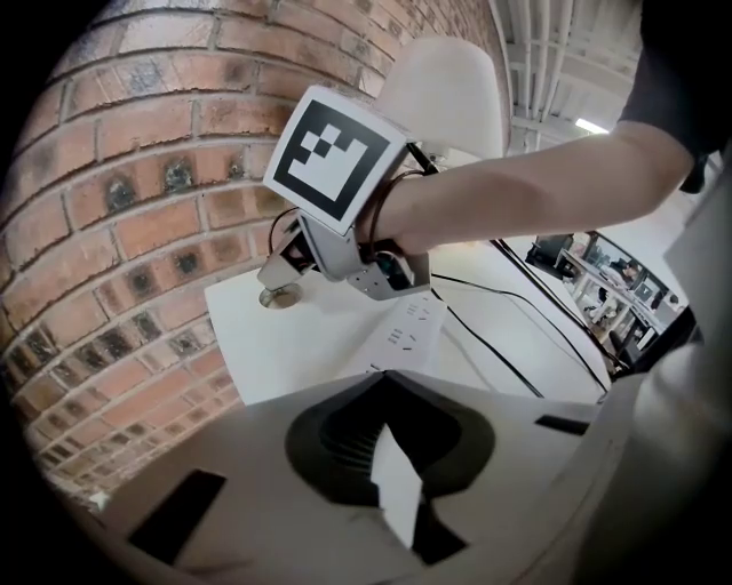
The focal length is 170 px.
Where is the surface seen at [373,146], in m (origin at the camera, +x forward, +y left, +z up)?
(0.073, 0.003, 0.070)

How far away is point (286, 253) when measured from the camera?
0.130 metres

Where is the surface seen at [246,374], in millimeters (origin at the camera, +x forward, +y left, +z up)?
(118, 114, -76)

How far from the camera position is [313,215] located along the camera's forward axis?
9.4 centimetres

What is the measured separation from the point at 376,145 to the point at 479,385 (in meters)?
0.207

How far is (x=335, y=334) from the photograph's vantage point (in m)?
0.175

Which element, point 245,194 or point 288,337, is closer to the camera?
point 288,337

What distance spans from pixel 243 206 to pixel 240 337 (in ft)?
0.582

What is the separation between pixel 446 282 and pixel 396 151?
0.869ft

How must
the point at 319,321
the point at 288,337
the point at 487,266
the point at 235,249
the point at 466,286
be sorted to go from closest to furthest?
the point at 288,337
the point at 319,321
the point at 235,249
the point at 466,286
the point at 487,266

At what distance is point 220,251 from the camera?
191 mm

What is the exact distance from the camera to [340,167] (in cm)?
8.0

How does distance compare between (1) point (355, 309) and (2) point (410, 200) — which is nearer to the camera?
(2) point (410, 200)

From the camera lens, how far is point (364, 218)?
0.351 feet

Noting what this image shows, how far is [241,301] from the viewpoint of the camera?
0.610 feet

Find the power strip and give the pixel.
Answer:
[414, 328]

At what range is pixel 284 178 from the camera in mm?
84

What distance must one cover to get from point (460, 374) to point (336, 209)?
0.579 feet
